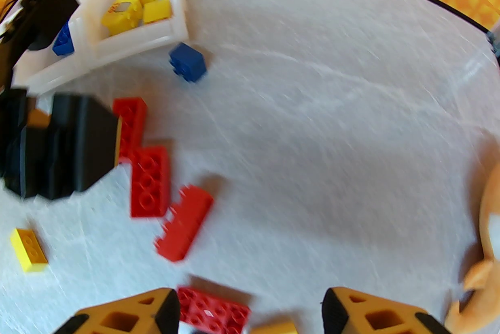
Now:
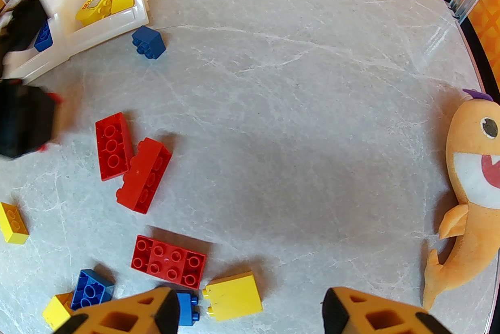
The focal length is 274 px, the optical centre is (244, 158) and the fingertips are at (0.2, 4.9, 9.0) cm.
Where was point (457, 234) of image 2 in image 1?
[479, 288]
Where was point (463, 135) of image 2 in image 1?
[499, 197]
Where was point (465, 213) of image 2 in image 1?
[489, 269]
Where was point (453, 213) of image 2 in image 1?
[478, 268]
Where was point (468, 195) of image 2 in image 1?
[495, 254]
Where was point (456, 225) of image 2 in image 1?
[479, 279]
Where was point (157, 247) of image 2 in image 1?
[199, 299]
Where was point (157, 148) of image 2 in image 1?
[202, 197]
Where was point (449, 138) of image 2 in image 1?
[486, 195]
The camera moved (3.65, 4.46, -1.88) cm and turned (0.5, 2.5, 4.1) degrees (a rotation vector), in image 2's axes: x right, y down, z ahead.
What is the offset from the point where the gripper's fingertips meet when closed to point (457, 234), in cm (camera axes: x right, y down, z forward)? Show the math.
Same point in image 1: (479, 288)
Lens distortion: too large to triangulate
Depth by eye ~ 20.6 cm
Right of the camera ~ 22.4 cm
Down from the camera ~ 8.0 cm
Offset = (right, down, depth) - fingertips = (22.4, 8.0, 20.6) - (0.2, 4.9, 9.0) = (22.2, 3.1, 11.6) cm
Between the fingers? no
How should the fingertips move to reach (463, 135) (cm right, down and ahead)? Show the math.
Same point in image 1: (499, 197)
Lens distortion: too large to triangulate
Depth by eye ~ 19.8 cm
Right of the camera ~ 21.7 cm
Down from the camera ~ -2.2 cm
Offset = (right, down, depth) - fingertips = (21.7, -2.2, 19.8) - (0.2, 4.9, 9.0) = (21.5, -7.1, 10.8) cm
Between the fingers? no
